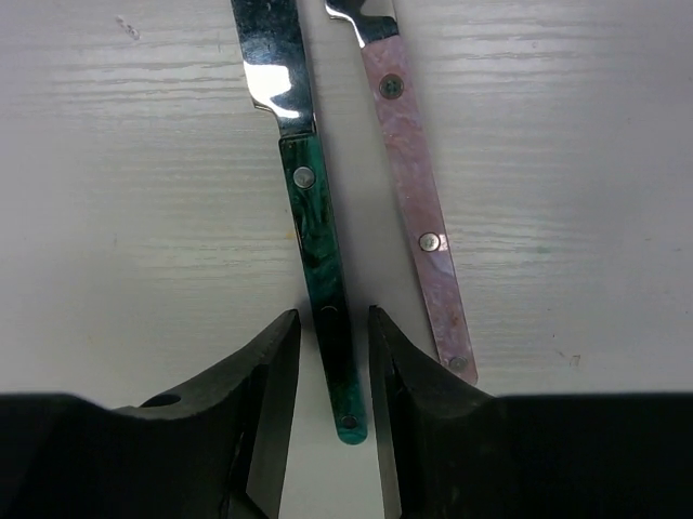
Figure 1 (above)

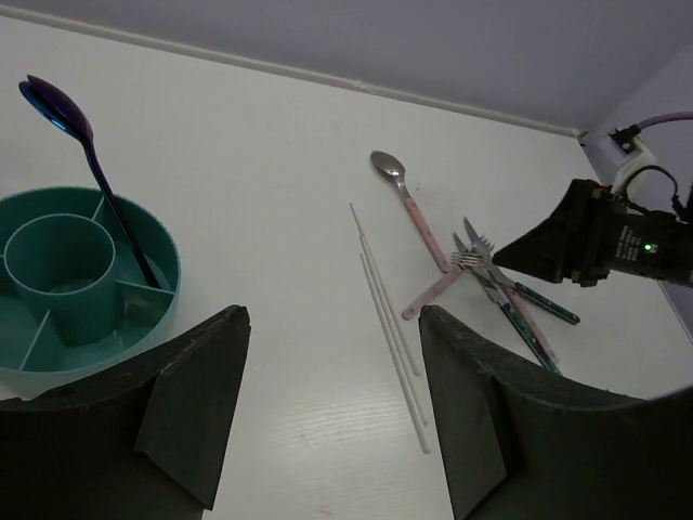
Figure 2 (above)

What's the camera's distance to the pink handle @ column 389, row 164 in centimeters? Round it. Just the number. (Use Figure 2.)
59
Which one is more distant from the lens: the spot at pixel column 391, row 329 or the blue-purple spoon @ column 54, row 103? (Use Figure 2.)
spot at pixel column 391, row 329
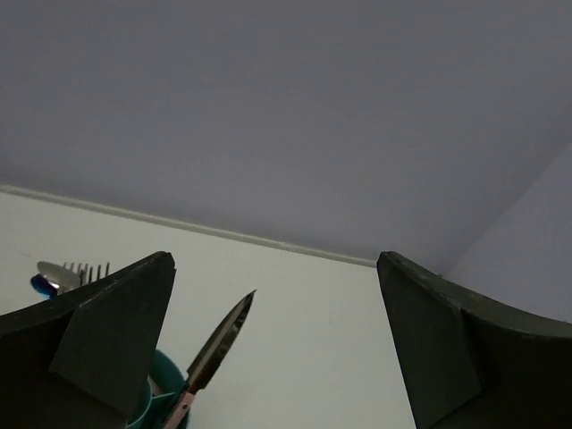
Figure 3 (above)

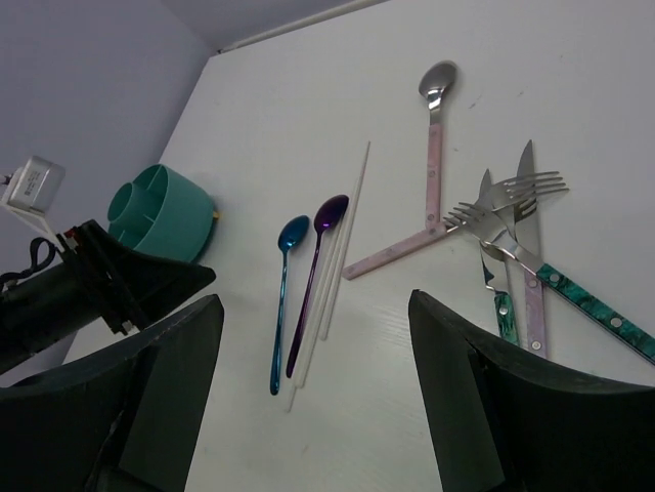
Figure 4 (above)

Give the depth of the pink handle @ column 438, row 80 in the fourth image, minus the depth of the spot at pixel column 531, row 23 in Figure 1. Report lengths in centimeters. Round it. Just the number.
31
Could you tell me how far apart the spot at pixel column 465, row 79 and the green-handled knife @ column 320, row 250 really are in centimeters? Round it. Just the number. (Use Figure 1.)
7
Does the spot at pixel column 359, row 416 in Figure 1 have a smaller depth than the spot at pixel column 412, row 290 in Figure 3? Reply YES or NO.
NO
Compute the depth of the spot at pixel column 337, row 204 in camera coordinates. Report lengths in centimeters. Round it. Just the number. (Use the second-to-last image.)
81
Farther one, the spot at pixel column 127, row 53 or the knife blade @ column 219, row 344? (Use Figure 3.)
spot at pixel column 127, row 53
